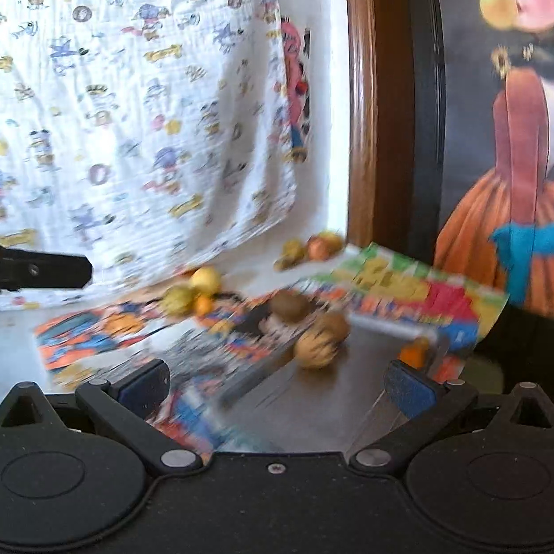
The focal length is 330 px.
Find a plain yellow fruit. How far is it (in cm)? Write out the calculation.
Position in the image: (205, 279)
Opposite edges: (195, 272), (220, 289)
Span in the image = √((220 - 195)² + (289 - 272)²) = 30 px
Real span ≈ 5.7 cm
Distance = focal length × real span / span in the image = 330 × 5.7 / 30 = 62.7 cm
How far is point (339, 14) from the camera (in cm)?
64.8
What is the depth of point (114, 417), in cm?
6.7
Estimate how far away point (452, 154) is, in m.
0.780
